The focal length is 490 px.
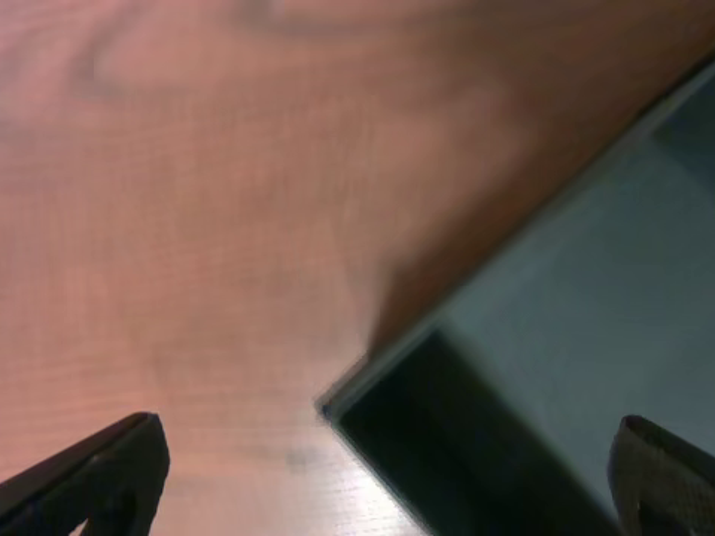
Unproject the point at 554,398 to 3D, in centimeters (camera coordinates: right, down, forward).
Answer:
(9.8, 6.4, 23.3)

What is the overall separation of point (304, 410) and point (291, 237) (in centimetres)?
9.6

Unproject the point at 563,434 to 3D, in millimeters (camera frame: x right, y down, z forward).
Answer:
(102, 82, 233)

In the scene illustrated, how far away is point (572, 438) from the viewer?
0.232 meters

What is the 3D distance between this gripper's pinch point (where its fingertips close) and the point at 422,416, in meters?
0.162

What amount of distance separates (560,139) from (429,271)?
0.091 metres

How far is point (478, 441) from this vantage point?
24.3 cm

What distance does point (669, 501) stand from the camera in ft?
0.241

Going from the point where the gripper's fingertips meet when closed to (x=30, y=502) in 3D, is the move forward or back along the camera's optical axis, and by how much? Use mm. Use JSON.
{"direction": "back", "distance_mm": 31}

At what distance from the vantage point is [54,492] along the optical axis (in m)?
0.068

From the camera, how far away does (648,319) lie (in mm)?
221

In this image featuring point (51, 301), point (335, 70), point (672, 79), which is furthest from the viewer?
point (51, 301)

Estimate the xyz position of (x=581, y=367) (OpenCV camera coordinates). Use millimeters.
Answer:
(109, 48, 230)

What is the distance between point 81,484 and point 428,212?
0.654 feet

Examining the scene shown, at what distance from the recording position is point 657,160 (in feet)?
0.709

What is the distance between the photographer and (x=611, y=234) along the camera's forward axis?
0.223 meters

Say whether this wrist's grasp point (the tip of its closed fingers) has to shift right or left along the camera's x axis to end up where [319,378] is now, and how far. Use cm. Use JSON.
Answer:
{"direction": "left", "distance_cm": 2.5}

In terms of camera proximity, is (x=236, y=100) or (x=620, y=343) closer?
(x=620, y=343)

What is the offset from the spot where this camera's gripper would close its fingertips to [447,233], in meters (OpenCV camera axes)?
(0.042, -0.052, 0.149)

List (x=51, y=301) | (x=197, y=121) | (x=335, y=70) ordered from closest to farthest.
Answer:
1. (x=335, y=70)
2. (x=197, y=121)
3. (x=51, y=301)

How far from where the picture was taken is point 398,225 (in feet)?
0.825

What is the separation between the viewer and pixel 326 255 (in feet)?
0.861

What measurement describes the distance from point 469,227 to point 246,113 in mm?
138

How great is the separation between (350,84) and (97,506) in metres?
0.225

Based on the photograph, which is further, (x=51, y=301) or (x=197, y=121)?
(x=51, y=301)

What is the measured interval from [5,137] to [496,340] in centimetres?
32.6
